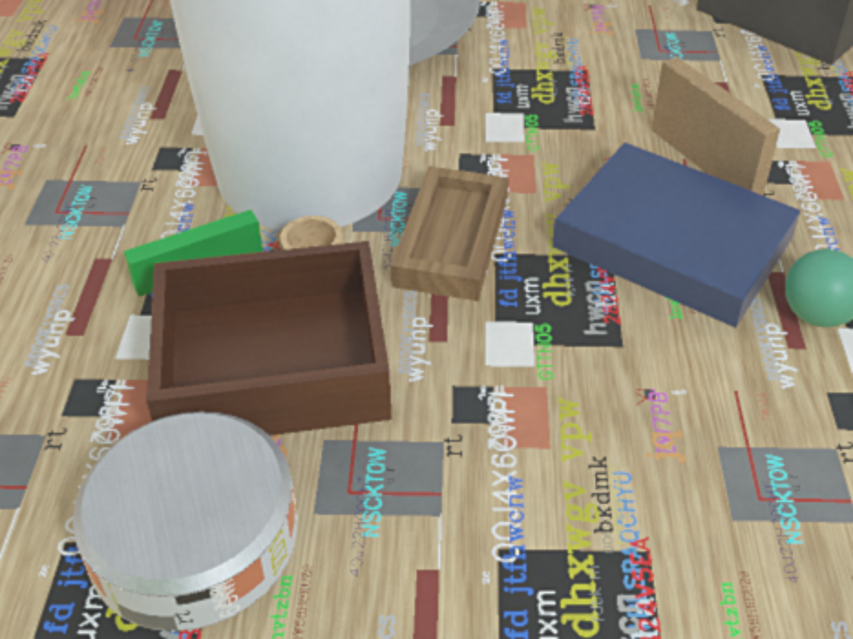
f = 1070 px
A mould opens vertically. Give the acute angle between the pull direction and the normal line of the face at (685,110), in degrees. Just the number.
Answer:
90
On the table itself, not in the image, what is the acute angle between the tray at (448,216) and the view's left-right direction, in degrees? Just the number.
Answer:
77
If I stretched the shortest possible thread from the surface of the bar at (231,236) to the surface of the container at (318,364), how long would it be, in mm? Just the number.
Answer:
17
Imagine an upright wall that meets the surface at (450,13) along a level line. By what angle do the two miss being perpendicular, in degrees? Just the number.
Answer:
19
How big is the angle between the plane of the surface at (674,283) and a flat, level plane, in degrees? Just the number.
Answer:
90
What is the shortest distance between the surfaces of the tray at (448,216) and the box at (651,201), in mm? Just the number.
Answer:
31
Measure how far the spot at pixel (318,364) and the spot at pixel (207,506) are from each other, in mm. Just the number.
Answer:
108
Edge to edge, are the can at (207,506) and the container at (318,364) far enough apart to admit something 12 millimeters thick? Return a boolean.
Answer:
False
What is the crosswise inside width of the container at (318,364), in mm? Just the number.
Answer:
75
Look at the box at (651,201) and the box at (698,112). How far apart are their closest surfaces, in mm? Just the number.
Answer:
12
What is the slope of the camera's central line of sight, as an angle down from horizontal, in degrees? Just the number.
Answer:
47
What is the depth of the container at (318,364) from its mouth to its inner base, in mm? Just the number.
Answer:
29
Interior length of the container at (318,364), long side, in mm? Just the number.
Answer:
93
